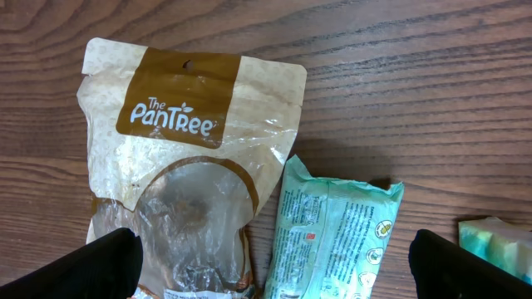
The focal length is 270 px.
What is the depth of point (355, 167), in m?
0.188
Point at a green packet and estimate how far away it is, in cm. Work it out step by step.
Position in the image: (337, 213)
Edges: (276, 226), (383, 253)
Size in pixels = sqrt((383 - 276)^2 + (253 - 226)^2) = 110 px
True size: about 7.0 cm
Depth = focal length * true size / size in pixels = 270 * 7.0 / 110 = 17.2 cm
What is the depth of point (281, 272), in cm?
18.4
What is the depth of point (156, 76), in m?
0.177
